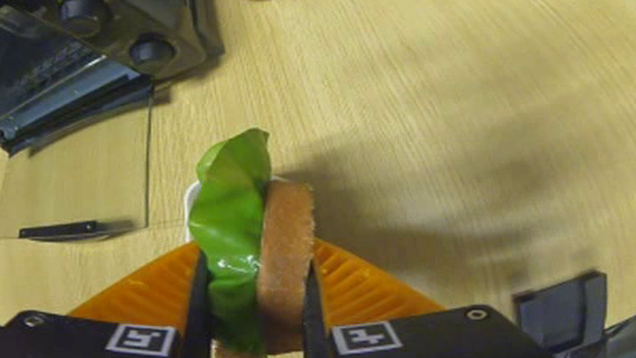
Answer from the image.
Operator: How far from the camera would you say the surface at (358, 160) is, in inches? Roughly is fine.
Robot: 10 in
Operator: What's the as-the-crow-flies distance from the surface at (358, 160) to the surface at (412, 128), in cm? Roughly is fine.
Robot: 4 cm
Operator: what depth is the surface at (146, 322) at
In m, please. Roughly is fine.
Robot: 0.09 m
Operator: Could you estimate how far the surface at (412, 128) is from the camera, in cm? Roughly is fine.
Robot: 25 cm
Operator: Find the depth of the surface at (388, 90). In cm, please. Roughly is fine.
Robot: 26 cm
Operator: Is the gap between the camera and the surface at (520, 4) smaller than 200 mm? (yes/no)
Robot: No
